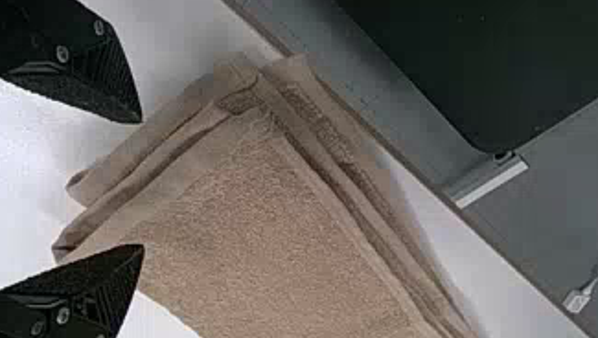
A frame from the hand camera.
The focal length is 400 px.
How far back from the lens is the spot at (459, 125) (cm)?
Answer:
73.3 centimetres.
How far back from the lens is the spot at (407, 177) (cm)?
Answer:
24.0 centimetres.
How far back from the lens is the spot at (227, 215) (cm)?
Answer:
24.6 centimetres.
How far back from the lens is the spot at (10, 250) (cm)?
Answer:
29.2 centimetres.
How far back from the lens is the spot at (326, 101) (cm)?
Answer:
21.5 centimetres.
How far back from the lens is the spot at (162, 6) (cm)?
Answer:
19.1 centimetres.
